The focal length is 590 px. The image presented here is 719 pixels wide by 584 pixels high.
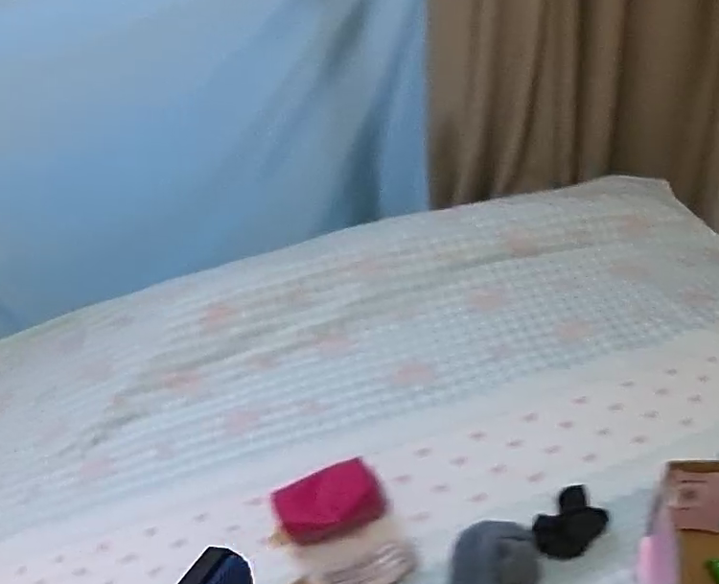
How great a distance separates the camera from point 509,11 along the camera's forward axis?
806mm

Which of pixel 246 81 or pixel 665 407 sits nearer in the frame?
pixel 665 407

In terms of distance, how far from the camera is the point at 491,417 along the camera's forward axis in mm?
594

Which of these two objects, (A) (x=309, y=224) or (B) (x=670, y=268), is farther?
(A) (x=309, y=224)

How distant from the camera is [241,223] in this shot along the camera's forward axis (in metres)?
1.109

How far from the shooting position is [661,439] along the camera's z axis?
1.746 feet

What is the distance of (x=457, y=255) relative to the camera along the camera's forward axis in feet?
2.615

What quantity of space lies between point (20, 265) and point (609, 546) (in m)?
1.079

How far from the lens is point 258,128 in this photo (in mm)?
1024

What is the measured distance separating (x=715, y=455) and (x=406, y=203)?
0.812m

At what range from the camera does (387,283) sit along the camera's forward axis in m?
0.761

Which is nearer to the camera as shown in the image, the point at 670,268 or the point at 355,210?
the point at 670,268

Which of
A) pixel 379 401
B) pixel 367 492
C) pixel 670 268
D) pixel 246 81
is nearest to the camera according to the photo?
pixel 367 492

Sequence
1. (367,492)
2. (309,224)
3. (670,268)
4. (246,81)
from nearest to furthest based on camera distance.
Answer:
(367,492) → (670,268) → (246,81) → (309,224)

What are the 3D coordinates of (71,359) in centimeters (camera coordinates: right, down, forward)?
(-40.7, 7.3, 75.9)

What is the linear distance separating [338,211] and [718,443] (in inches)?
32.27

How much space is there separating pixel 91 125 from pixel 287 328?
0.554 metres

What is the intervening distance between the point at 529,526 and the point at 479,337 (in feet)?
0.836

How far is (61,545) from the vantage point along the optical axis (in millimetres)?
534

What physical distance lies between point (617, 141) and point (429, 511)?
851mm

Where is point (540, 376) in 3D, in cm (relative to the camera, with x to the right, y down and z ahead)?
(19.8, 9.1, 62.7)

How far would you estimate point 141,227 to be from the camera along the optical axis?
1.054m

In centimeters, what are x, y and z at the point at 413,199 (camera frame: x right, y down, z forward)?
(10.4, -18.6, 118.8)
